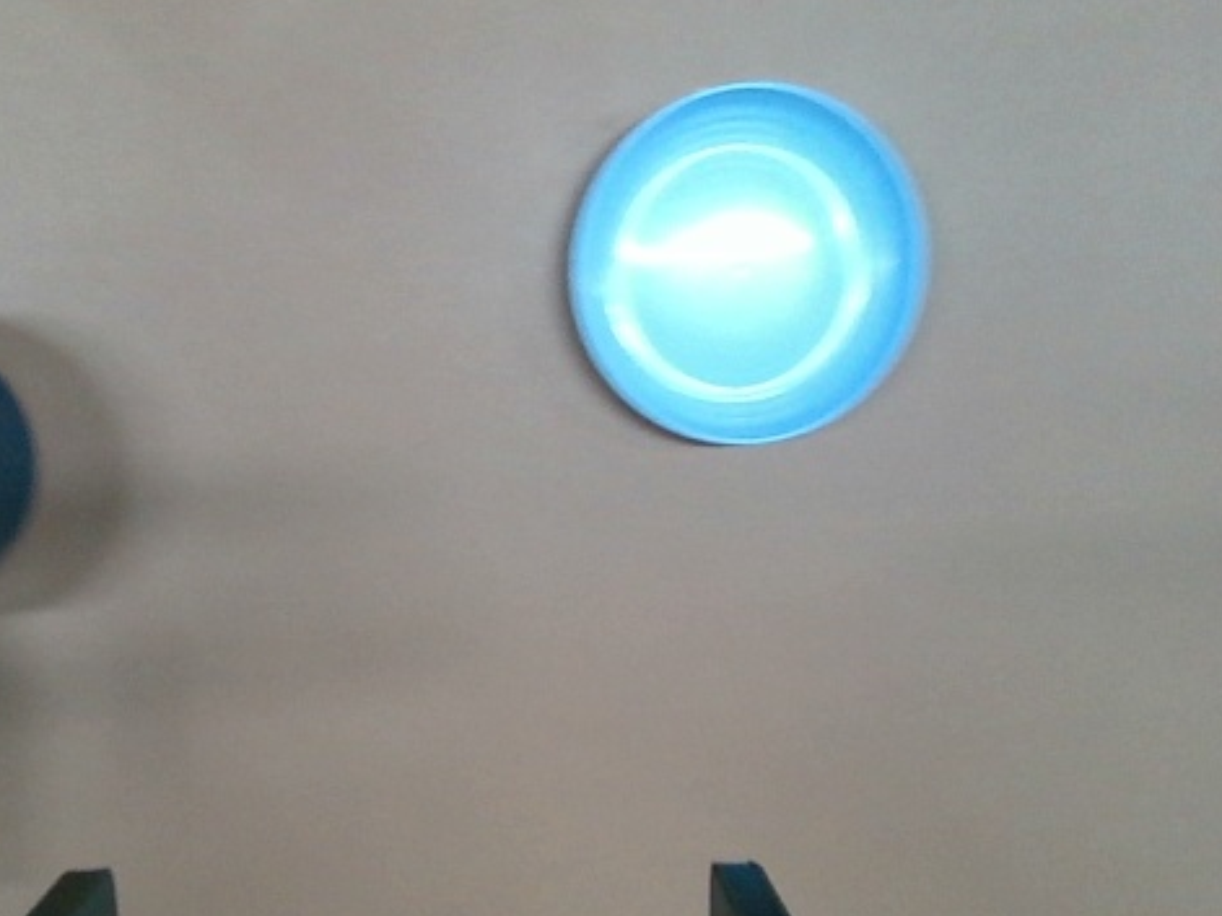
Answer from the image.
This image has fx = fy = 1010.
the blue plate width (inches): 7.9
